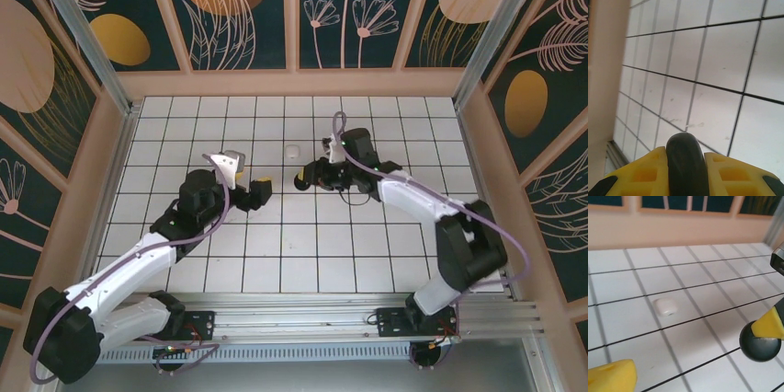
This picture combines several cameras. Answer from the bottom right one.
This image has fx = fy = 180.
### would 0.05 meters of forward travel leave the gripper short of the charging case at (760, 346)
Yes.

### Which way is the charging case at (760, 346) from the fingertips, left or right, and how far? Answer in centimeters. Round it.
6 centimeters to the right or so.

